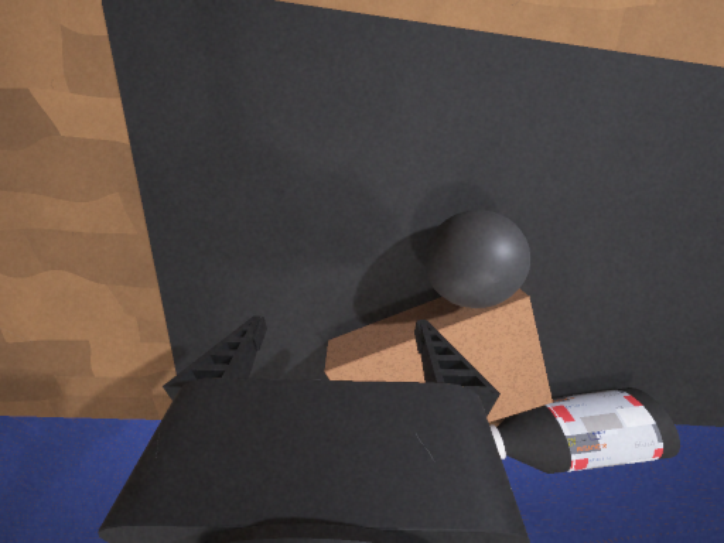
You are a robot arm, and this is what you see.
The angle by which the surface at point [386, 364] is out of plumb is 90°.
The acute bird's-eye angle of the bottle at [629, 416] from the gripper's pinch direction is 11°.
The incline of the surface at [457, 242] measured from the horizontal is 57°.
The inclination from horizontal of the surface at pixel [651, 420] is 56°.
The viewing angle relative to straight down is 23°.
